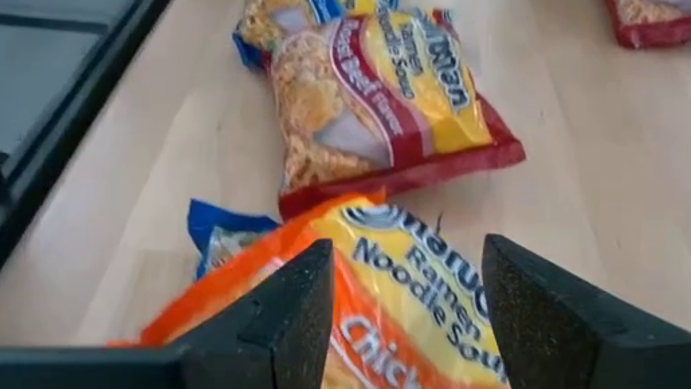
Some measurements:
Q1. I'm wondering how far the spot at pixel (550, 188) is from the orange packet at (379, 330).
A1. 15.7 cm.

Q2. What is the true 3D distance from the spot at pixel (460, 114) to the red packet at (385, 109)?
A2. 3.2 cm.

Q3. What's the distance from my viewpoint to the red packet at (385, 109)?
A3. 18.7 cm.

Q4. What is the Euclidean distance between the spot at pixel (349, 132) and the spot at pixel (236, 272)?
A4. 7.6 cm.

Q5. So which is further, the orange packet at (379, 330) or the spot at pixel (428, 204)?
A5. The spot at pixel (428, 204).

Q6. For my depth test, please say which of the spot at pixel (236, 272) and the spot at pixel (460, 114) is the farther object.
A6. The spot at pixel (460, 114).

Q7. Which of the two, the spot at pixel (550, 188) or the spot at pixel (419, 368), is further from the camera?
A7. The spot at pixel (550, 188).

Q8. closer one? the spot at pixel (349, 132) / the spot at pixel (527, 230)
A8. The spot at pixel (349, 132).

